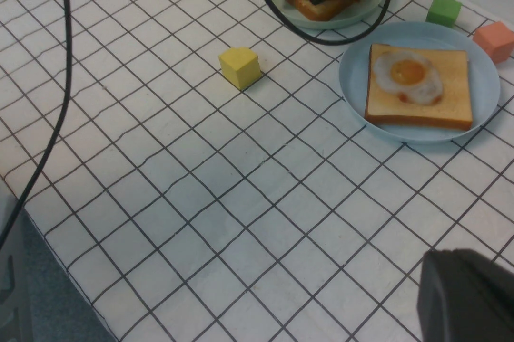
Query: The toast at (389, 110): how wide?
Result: ~11.5 cm
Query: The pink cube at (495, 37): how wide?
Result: ~4.7 cm
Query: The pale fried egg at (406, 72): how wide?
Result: ~7.8 cm
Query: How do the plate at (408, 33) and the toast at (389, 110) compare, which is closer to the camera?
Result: the toast
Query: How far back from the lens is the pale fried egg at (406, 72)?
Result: ~50.8 cm
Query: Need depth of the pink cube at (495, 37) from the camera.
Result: ~52.3 cm
